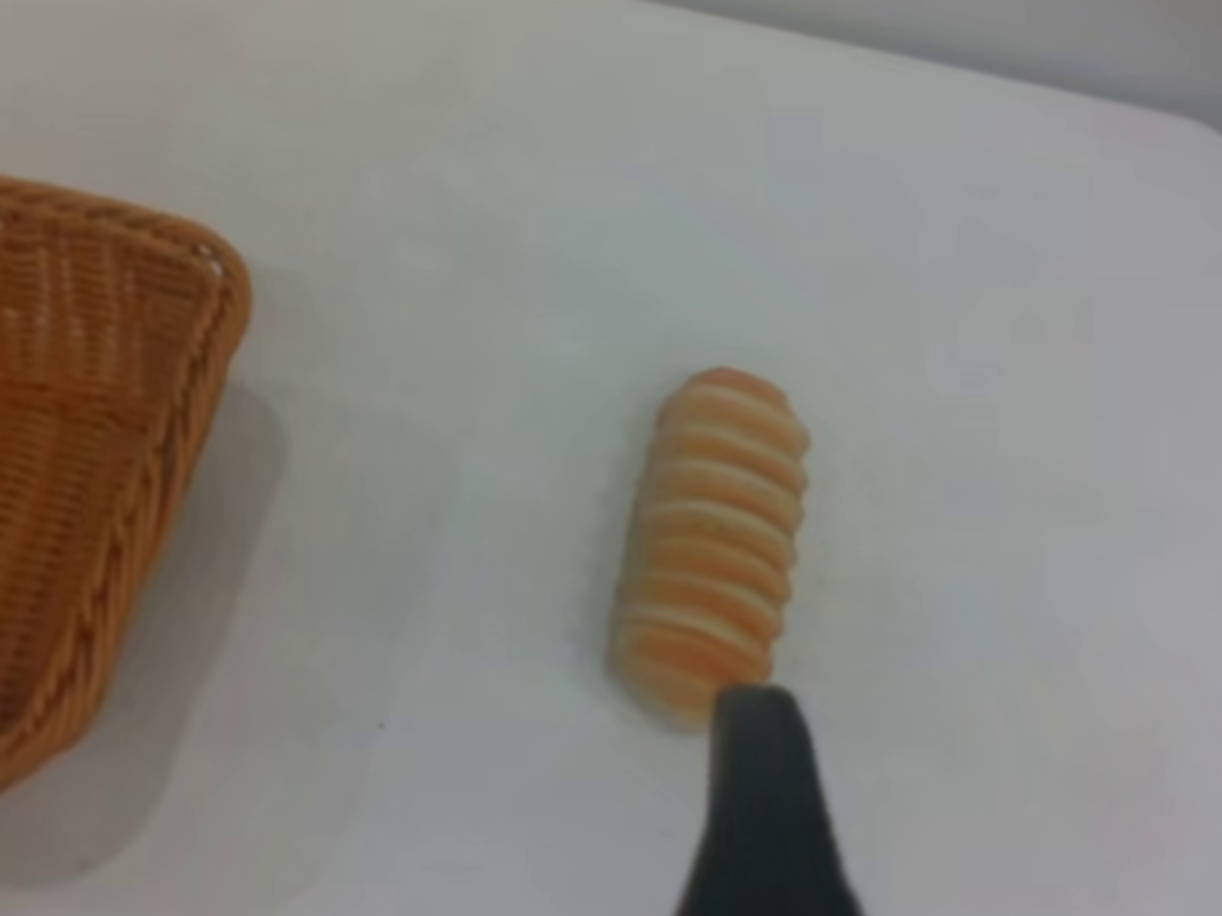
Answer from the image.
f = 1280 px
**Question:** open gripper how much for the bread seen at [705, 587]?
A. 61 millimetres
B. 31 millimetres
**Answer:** A.

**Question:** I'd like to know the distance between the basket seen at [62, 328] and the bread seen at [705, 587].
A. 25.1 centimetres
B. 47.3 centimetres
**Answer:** A.

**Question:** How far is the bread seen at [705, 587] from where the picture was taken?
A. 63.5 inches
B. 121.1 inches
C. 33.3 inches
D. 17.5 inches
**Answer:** D.

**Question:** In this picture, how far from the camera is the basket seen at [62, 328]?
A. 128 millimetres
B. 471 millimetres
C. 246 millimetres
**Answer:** B.

